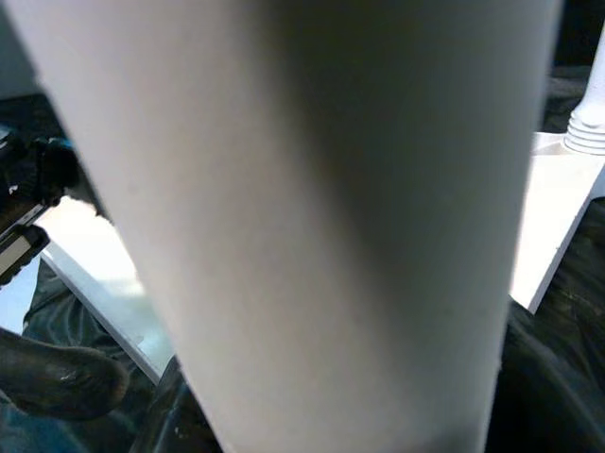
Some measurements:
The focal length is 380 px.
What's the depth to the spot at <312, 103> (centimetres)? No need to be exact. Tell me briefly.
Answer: About 4 cm from the camera.
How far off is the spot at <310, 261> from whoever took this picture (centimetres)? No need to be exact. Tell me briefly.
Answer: 5 cm or so.
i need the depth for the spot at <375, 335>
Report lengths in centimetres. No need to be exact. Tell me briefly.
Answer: I'd estimate 5 cm.
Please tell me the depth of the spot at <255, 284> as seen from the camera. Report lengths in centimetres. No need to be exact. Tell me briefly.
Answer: 5 cm, roughly.
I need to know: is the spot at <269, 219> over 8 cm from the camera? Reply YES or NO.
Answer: NO.
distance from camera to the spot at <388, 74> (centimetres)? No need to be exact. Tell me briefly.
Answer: Looks like 4 cm.
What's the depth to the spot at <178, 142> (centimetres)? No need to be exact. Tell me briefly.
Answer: That's 4 cm.
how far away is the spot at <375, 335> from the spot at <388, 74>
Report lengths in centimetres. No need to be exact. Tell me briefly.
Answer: Somewhere around 3 cm.
